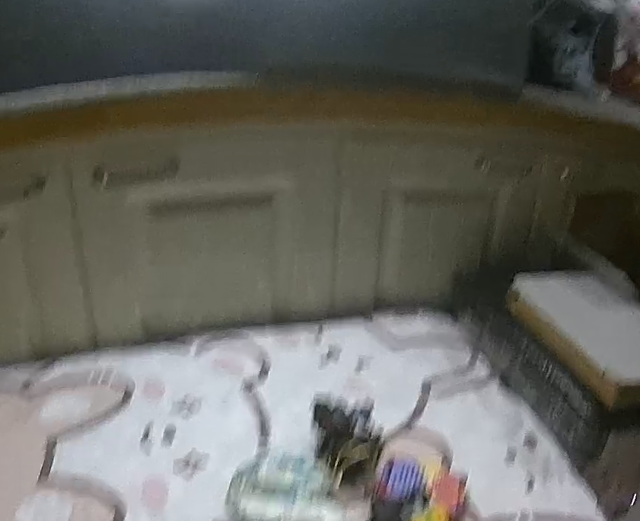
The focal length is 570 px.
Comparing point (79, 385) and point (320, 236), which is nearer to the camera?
point (79, 385)

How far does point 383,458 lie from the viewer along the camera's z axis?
0.59 meters

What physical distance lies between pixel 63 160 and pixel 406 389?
51.6cm

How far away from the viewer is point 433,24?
690mm

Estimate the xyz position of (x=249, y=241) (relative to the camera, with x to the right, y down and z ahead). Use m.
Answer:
(-0.094, -0.027, 0.770)

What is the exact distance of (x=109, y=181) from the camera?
26.40 inches

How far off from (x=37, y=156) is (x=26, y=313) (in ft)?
0.73

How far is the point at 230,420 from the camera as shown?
2.065 feet

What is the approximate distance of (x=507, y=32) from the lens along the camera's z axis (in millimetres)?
725

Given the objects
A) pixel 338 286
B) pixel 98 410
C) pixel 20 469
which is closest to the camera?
pixel 20 469

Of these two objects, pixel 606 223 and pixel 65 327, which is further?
pixel 606 223

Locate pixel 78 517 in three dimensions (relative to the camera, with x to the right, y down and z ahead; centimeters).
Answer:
(-23.6, 24.6, 47.7)

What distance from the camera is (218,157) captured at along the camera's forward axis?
70.8 centimetres

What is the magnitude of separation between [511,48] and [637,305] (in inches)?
15.81

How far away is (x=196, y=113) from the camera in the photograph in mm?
651

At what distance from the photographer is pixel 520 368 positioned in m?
0.72

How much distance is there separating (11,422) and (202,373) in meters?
0.25

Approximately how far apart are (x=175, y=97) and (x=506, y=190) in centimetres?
52.0

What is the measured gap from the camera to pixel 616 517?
2.394 feet

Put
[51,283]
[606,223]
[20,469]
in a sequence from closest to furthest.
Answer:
1. [20,469]
2. [51,283]
3. [606,223]

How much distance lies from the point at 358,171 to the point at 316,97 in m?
0.13

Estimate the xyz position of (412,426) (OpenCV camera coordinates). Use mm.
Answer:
(113, 190, 649)
